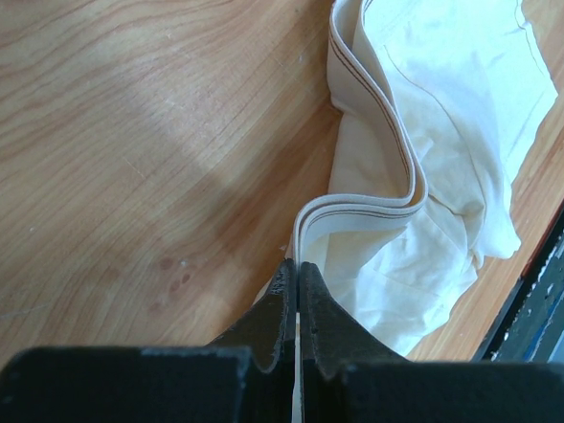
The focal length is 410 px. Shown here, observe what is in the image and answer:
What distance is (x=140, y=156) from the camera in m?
0.159

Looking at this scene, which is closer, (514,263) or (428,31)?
(428,31)

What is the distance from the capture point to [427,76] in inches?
8.90

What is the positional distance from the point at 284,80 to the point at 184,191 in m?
0.067

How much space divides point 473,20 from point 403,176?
0.136 metres

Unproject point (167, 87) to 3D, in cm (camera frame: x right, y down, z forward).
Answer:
(-4.3, -4.7, 15.9)

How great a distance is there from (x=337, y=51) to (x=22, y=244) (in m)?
0.146

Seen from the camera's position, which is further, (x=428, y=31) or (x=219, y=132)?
(x=428, y=31)

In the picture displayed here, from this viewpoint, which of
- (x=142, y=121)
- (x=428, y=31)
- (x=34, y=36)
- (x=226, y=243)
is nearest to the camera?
(x=34, y=36)

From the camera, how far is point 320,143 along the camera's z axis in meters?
0.206

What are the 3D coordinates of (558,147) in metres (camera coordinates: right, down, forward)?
(0.251, -0.058, 0.362)

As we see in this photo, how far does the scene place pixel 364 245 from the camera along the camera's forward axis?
7.58 inches

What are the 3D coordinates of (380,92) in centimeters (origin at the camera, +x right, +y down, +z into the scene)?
(4.3, -5.2, 18.0)

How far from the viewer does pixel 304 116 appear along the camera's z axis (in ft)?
0.648

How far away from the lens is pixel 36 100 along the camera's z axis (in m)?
0.137

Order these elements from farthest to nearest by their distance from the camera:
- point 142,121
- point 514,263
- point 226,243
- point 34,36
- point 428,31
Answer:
point 514,263, point 428,31, point 226,243, point 142,121, point 34,36

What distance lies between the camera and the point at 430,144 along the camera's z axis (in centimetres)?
22.3

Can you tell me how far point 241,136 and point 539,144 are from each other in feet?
0.933

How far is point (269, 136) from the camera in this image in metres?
0.189

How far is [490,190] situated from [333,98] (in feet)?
0.342

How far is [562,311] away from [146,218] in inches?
18.46

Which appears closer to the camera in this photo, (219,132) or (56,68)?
(56,68)

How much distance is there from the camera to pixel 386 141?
7.41 inches
